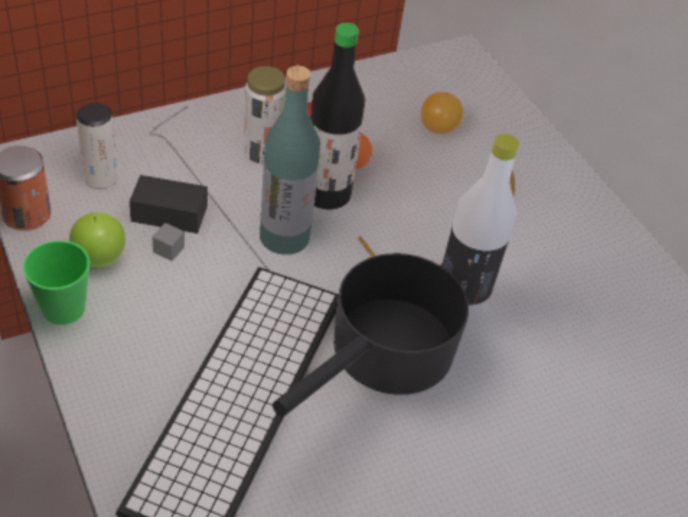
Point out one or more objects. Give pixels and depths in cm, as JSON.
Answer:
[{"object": "bottle", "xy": [483, 228], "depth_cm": 133.6}, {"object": "box", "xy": [168, 204], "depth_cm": 151.0}, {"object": "pot", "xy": [395, 319], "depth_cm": 145.9}, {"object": "can", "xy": [97, 145], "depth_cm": 151.0}]

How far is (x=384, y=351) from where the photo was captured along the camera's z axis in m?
1.31

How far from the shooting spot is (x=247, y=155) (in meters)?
1.65

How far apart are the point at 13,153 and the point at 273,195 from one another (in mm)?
381

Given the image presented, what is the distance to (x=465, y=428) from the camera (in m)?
1.35

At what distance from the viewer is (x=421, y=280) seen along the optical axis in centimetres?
144.5

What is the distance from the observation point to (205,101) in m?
1.75

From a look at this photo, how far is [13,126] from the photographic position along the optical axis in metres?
1.93

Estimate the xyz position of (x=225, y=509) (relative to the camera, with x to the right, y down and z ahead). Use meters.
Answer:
(-0.140, 0.298, 1.217)

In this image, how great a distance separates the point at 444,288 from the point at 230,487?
40.6 centimetres

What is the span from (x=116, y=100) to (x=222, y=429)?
92.7 cm

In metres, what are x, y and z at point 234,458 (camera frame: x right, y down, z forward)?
(-0.135, 0.246, 1.265)

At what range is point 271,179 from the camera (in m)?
1.43

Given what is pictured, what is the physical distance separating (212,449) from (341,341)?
227 mm

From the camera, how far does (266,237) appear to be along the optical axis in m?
1.52

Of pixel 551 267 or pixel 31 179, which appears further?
pixel 551 267
